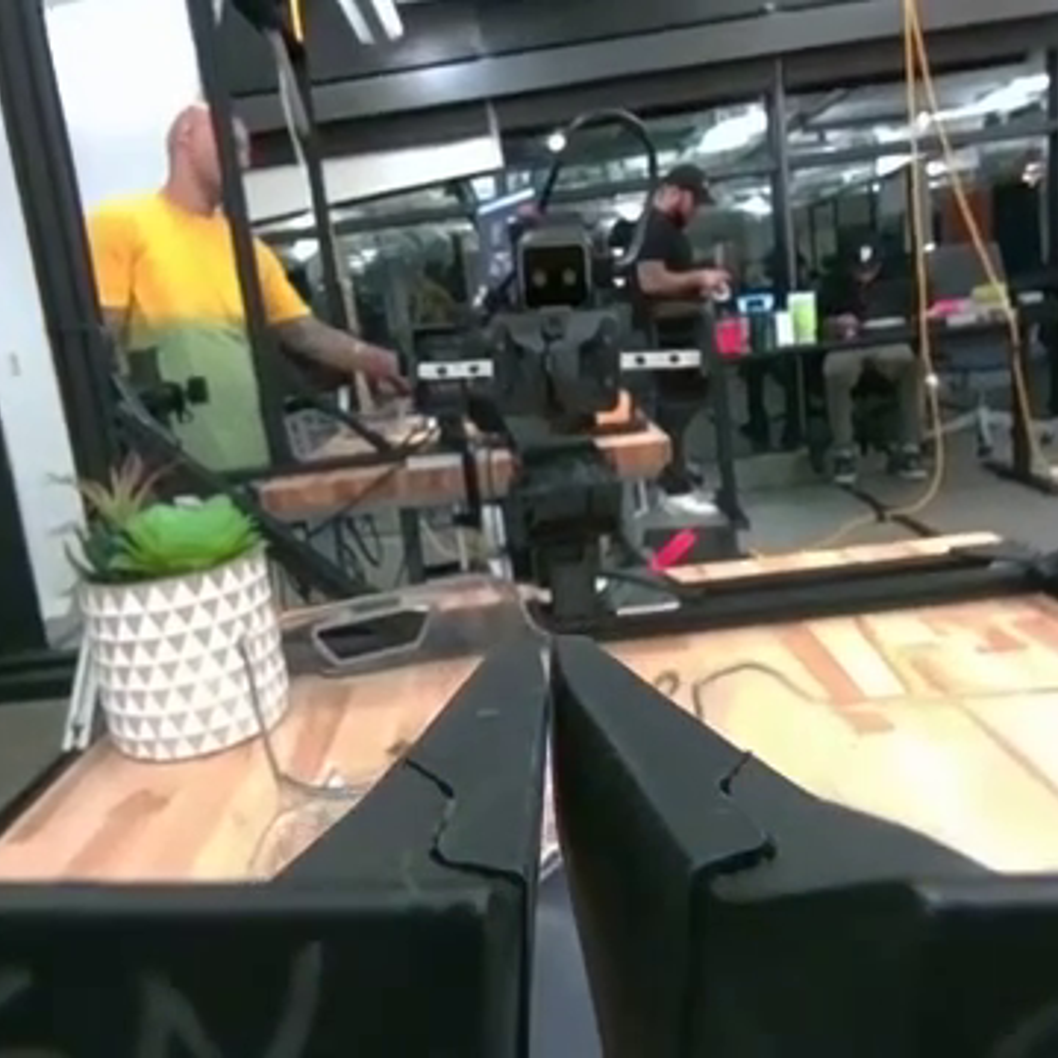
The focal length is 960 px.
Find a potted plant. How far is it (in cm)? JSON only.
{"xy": [186, 656], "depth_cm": 63.3}
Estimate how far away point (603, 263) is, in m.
0.591
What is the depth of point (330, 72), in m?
4.278
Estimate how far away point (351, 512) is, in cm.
180.8
